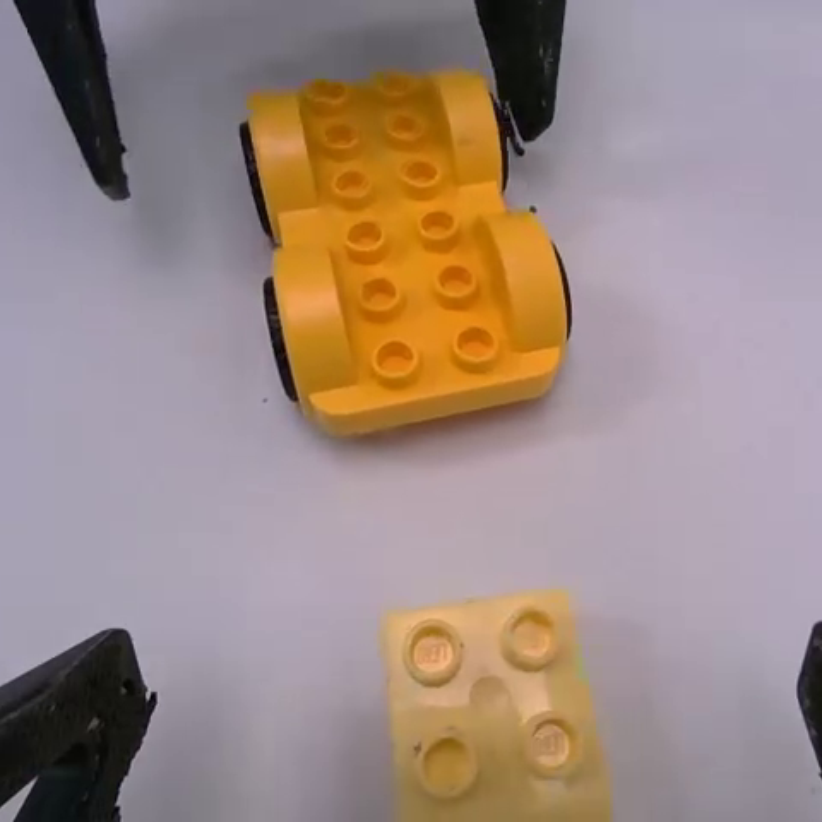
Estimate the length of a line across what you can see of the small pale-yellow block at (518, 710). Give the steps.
Real size ≈ 3.1 cm
Opposite edges: (391, 720), (591, 705)
Apparent size = √((591 - 391)² + (720 - 705)²) = 201 px
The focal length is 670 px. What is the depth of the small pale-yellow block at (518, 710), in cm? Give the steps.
Distance = focal length · real size / apparent size = 670 · 3.1 / 201 = 10.3 cm
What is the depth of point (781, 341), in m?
0.164
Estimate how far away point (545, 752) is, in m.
0.102
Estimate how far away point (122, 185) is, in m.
0.140
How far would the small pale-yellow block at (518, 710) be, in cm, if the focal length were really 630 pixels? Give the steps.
Distance = focal length · real size / apparent size = 630 · 3.1 / 201 = 9.7 cm
